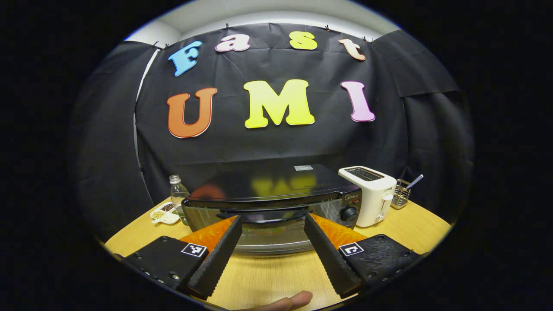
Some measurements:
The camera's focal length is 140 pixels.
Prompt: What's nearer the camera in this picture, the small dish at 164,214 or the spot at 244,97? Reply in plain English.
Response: In the comparison between the small dish at 164,214 and the spot at 244,97, the closer to the camera is the small dish at 164,214.

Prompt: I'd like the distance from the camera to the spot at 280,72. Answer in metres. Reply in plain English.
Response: From the viewpoint of this photo, the spot at 280,72 is 0.632 m away.

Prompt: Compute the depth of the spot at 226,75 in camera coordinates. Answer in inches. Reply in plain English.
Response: The camera sees the spot at 226,75 at a depth of 23.6 in.

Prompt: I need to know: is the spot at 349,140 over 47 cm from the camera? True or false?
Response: true

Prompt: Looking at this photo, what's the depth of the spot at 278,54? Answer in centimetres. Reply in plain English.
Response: The spot at 278,54 has a depth from the camera of 60.7 cm.

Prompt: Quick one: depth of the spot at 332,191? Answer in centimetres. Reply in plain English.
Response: Measured from the camera, the spot at 332,191 is 20.4 cm away.

